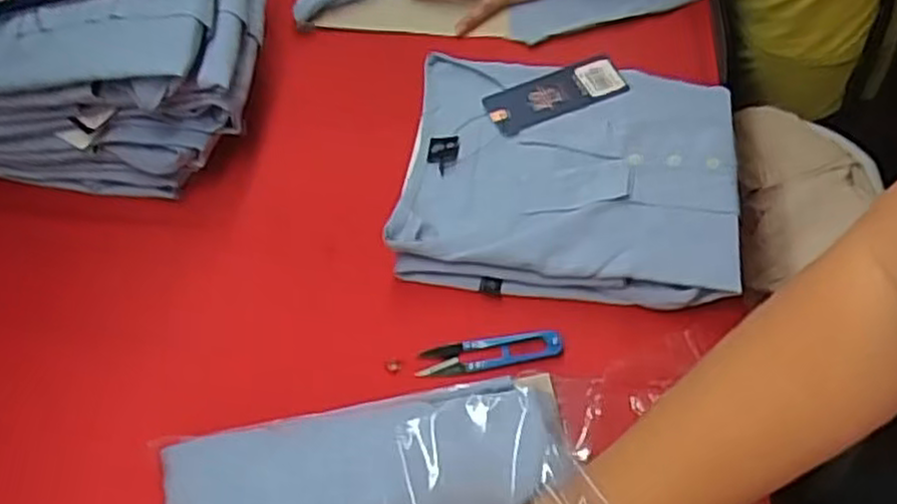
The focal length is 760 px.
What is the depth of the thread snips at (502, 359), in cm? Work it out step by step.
Endpoints: (418, 371), (564, 349)
Real size ≈ 10.6 cm
Size in the image = sqrt((564 - 418)^2 + (371 - 349)^2) = 148 px
Distance from the camera = focal length * real size / size in the image = 760 * 10.6 / 148 = 54.4 cm
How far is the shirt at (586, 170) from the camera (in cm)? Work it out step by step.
Endpoints: (384, 224), (739, 258)
Real size ≈ 28.5 cm
Size in the image = sqrt((739 - 384)^2 + (258 - 224)^2) = 357 px
Distance from the camera = focal length * real size / size in the image = 760 * 28.5 / 357 = 60.7 cm
